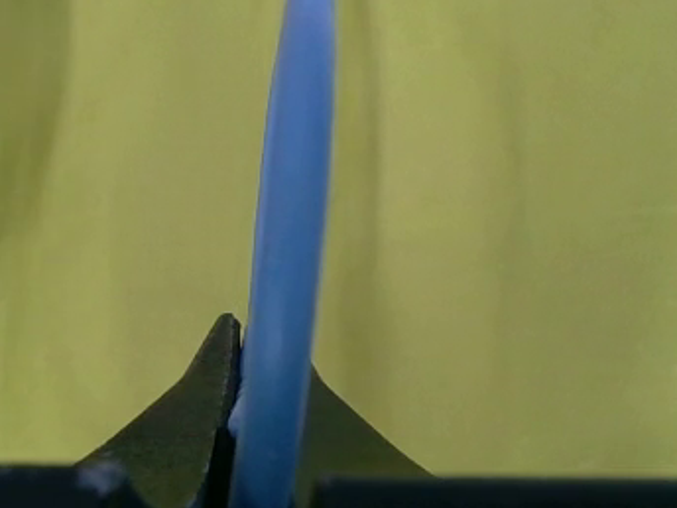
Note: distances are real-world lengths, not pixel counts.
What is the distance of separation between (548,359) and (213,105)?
13.3 centimetres

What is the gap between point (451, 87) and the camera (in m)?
0.235

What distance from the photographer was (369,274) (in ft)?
0.777

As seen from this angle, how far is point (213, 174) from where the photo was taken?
25.4 centimetres

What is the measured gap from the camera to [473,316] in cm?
22.7

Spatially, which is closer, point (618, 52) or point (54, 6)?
point (618, 52)

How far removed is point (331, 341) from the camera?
238mm

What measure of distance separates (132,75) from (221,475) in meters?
0.211

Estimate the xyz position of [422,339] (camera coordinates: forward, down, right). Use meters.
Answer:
(0.230, 0.025, 0.024)

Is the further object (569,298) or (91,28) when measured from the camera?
(91,28)

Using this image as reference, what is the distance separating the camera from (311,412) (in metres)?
0.097

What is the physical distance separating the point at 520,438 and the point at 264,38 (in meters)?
0.149

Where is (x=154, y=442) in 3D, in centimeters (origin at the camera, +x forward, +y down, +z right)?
(8.6, 2.1, -2.1)

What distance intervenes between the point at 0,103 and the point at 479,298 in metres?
0.183

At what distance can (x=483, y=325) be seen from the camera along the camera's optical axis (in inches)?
8.92

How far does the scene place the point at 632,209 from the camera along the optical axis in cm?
22.0

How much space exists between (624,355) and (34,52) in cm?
22.1

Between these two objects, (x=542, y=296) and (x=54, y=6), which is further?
(x=54, y=6)

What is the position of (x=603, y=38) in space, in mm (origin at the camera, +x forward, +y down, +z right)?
(225, -61, 75)

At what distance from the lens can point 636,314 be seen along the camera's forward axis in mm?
218

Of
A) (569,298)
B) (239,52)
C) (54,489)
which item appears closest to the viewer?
(54,489)

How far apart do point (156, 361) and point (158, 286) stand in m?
0.025

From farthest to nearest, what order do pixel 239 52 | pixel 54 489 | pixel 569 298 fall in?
pixel 239 52, pixel 569 298, pixel 54 489
